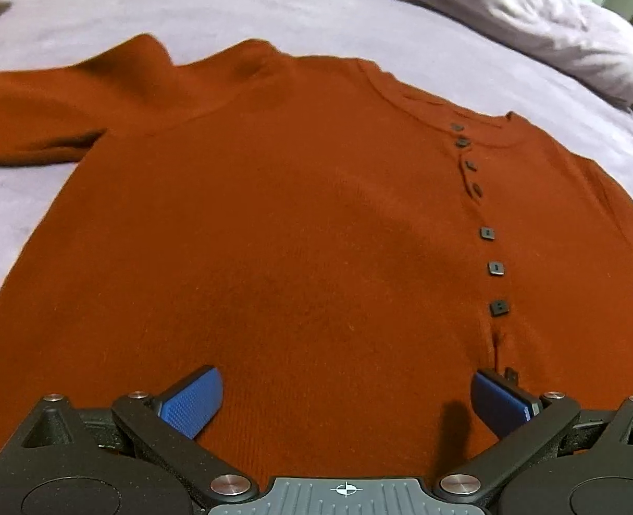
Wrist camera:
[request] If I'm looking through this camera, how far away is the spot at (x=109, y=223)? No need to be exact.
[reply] ~172 millimetres
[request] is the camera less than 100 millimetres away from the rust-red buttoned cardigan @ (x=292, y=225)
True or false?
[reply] false
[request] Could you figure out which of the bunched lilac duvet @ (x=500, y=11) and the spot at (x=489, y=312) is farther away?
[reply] the bunched lilac duvet @ (x=500, y=11)
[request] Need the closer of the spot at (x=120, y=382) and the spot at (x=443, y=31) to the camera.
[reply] the spot at (x=120, y=382)
